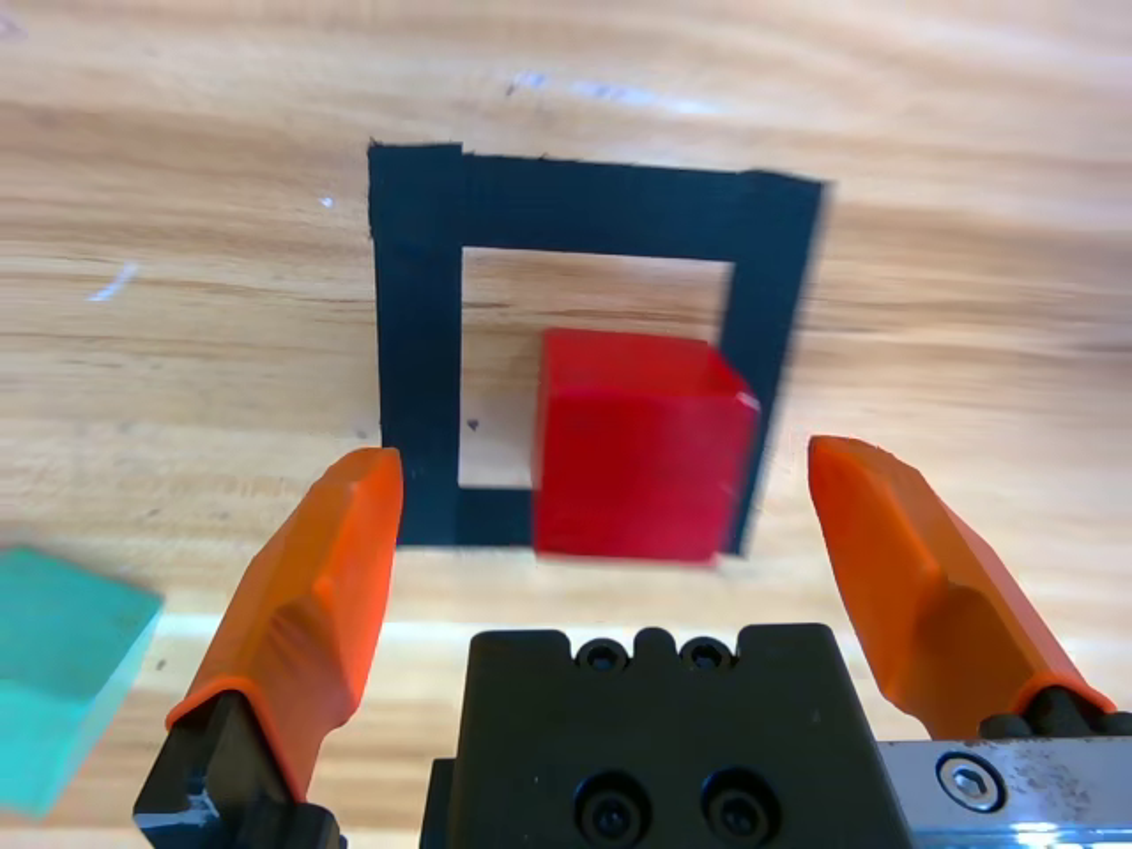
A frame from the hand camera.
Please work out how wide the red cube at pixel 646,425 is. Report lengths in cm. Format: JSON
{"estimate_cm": 4.2}
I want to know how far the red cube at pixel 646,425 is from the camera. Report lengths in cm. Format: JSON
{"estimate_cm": 13.4}
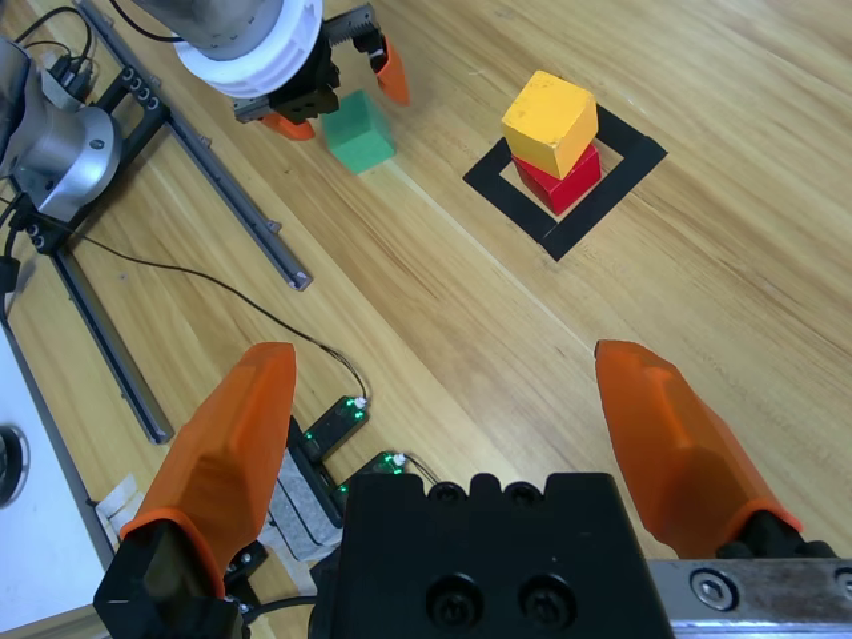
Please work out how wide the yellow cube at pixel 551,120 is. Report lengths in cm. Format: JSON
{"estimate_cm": 5.2}
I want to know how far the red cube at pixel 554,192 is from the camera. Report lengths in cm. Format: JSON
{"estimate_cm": 34.1}
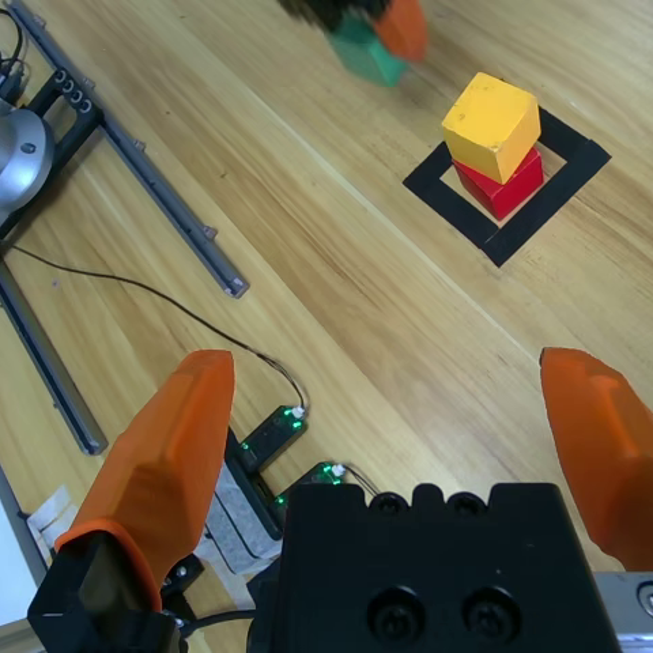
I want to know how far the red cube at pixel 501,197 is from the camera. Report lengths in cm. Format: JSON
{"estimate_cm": 34.5}
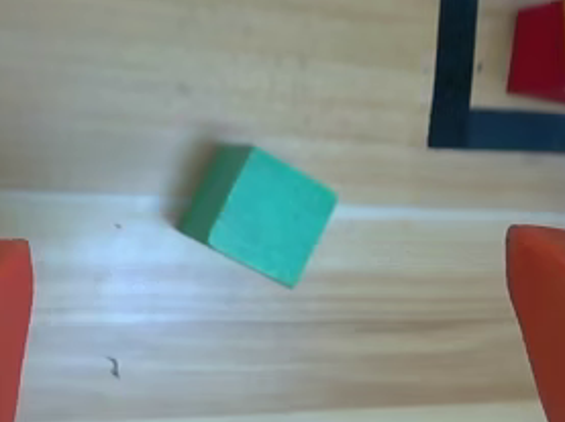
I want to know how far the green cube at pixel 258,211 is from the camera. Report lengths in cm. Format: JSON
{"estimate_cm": 29.4}
